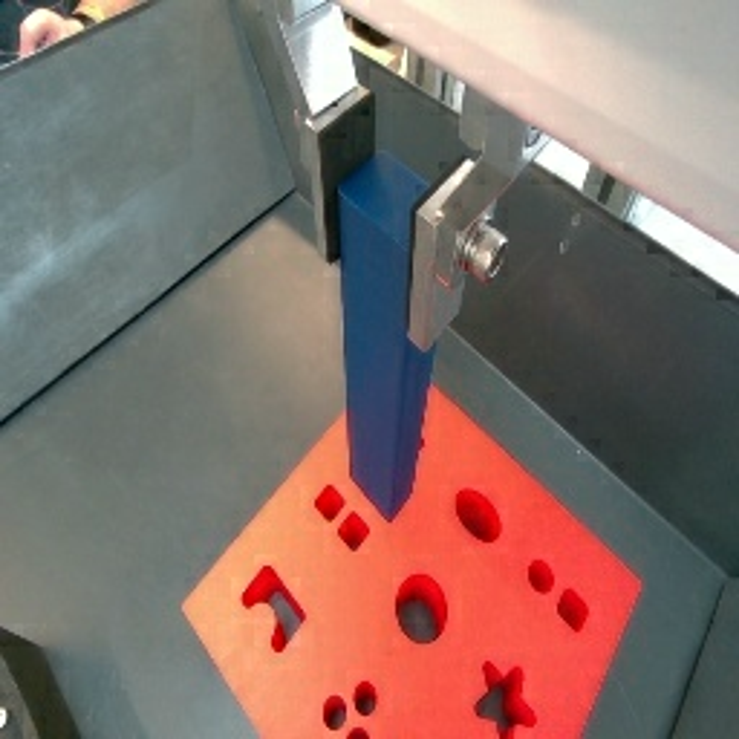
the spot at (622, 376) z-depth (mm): 369
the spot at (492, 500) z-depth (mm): 341
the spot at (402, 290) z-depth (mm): 135
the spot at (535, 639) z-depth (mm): 297
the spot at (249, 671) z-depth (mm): 288
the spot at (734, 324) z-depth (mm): 302
